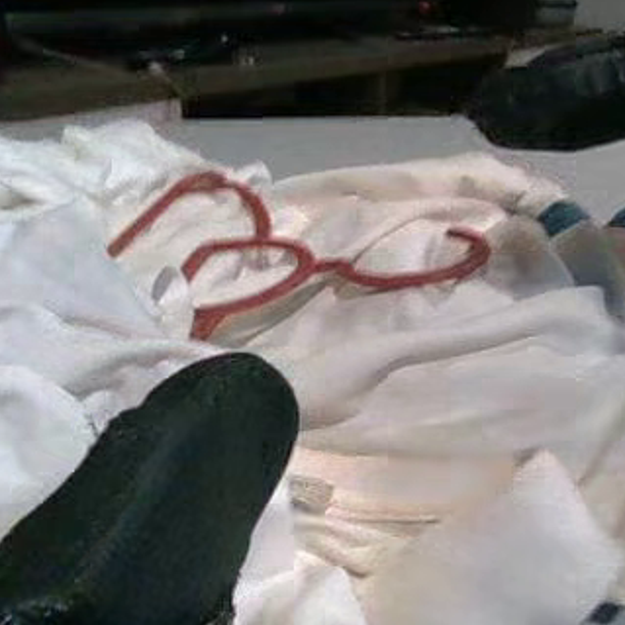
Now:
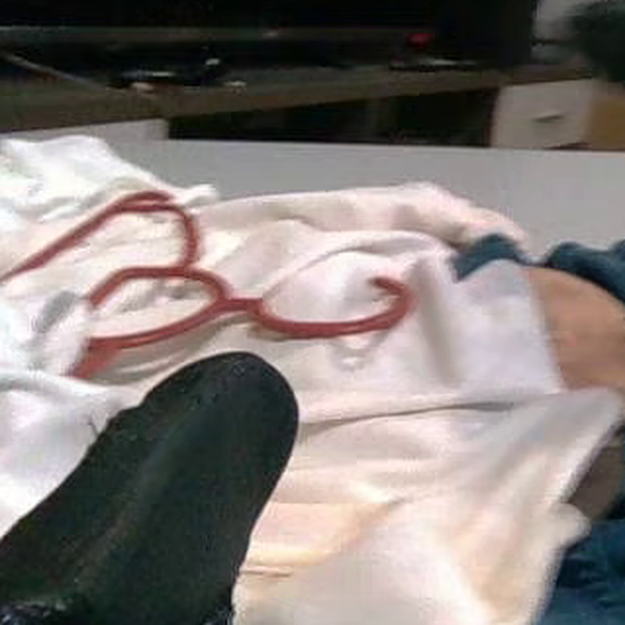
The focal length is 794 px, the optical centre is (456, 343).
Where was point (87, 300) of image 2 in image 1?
[183, 274]
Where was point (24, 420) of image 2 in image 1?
hidden
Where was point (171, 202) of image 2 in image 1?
[229, 182]
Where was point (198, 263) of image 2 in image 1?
[276, 234]
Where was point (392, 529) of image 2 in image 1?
[526, 477]
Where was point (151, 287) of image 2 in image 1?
[236, 258]
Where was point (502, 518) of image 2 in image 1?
[624, 465]
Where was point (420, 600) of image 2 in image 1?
[562, 539]
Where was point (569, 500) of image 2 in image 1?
out of view
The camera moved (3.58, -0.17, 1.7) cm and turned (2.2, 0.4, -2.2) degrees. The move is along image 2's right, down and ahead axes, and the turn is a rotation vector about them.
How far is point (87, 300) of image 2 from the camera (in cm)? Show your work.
Match in image 1: (183, 274)
Lens distortion: small
With the camera's turn undone = (183, 274) rotated by (-2.2, -0.4, 2.2) degrees = (180, 294)
Disparity in x = 180 - 87 = 93 px
Pixels from centre = 180 - 456 = -276 px
Depth = (focal length · move right - pixels from centre · move ahead) / disparity = (794 · 3.58 - (-276) · 1.7) / 93 = (2842.52 - (-469.2)) / 93 = 3311.72 / 93 = 35.6 cm
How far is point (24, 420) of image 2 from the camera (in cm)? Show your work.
Match in image 1: hidden, so can't triangulate
Depth by eye ≈ 22.2 cm
